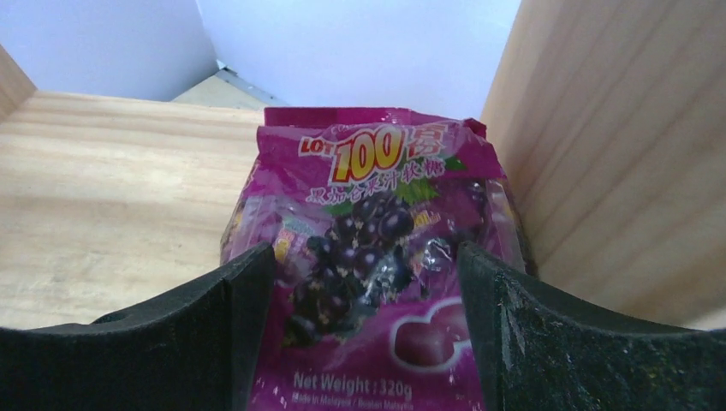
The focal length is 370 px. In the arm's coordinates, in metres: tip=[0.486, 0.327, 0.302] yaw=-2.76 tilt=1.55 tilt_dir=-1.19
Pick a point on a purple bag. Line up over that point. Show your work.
Purple bag: at (377, 223)
Going straight down, the gripper lands at: (365, 253)
Gap right in the picture ~ 0.006 m
Gap up in the picture ~ 0.014 m
Picture right, in the arm's axes = (cos(yaw), sin(yaw)) = (cos(-2.76), sin(-2.76)) = (-0.928, -0.372)
Picture up, in the arm's axes = (-sin(yaw), cos(yaw)) = (0.372, -0.928)
Move = gap right * picture right + gap up * picture up = 0.006 * (-0.928, -0.372) + 0.014 * (0.372, -0.928) = (0.000, -0.015) m
New position = tip + move = (0.486, 0.327) + (0.000, -0.015) = (0.486, 0.312) m
Distance to move = sqrt(0.000**2 + (-0.015)**2) = 0.015 m
Lined up before the move (within 0.02 m)? 0.015 < 0.02, so yes
